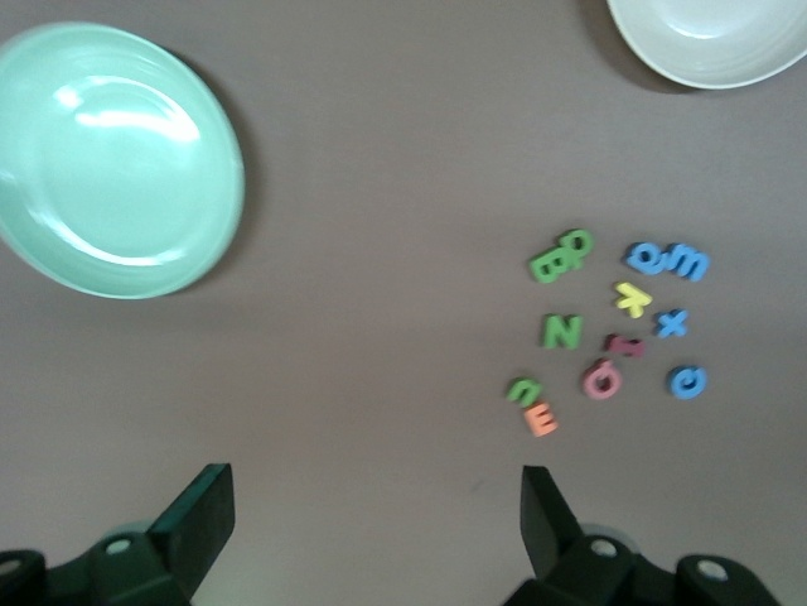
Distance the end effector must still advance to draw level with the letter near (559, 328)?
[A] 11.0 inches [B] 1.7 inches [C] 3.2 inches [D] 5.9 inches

[A] 11.0 inches

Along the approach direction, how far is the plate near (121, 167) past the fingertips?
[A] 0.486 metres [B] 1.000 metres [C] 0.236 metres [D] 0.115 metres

[C] 0.236 metres

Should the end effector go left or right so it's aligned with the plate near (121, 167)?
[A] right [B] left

[B] left

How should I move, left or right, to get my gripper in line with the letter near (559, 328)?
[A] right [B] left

[A] right

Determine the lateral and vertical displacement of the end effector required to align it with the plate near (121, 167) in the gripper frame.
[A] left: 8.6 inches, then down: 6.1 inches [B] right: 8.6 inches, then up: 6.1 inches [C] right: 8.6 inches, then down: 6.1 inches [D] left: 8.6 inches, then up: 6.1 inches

[D] left: 8.6 inches, then up: 6.1 inches

